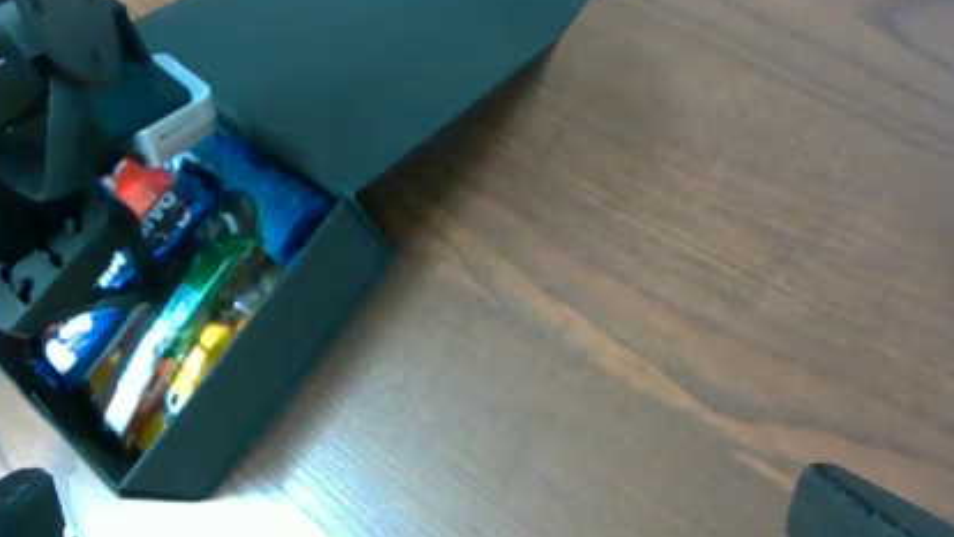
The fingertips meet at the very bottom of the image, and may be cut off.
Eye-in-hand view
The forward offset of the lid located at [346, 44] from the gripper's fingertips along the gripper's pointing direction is 38.7cm.
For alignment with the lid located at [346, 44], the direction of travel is left.
